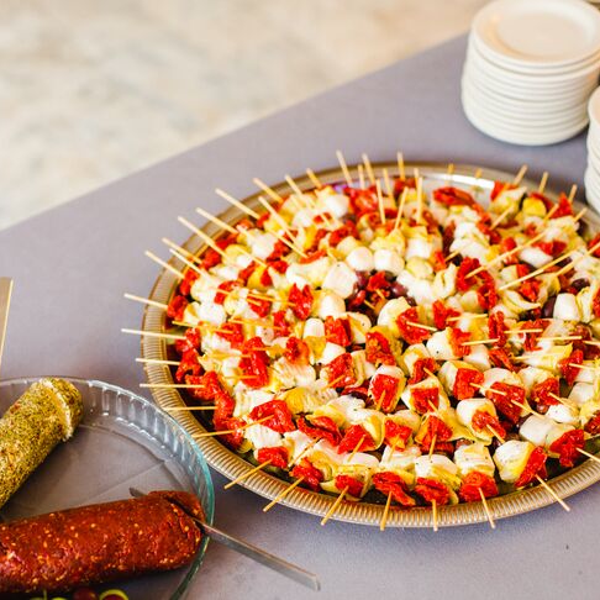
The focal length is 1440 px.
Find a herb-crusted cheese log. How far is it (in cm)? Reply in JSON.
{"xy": [4, 459], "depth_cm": 131.7}
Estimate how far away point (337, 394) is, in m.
1.380
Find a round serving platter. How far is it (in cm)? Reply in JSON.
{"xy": [452, 511], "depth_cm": 126.9}
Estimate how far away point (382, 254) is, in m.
1.474
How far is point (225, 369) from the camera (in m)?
1.391
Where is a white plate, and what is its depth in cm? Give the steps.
Pixel: (536, 73)
Edges: (468, 58), (598, 69)
Span in the image = √((598 - 468)² + (69 - 58)²) = 130 px
Physical span ≈ 14.7 cm
Depth = focal length × physical span / span in the image = 1440 × 14.7 / 130 = 162.8 cm
